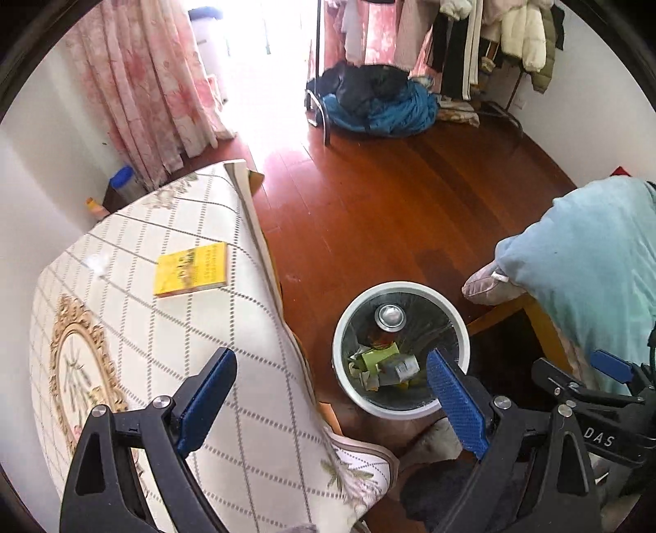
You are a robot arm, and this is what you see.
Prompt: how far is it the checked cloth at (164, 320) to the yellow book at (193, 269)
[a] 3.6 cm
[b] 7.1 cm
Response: b

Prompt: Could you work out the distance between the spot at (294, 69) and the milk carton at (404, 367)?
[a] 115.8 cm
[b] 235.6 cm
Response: b

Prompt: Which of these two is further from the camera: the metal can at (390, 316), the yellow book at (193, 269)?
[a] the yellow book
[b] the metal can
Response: b

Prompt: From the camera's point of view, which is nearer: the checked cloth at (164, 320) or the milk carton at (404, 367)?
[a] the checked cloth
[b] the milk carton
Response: a

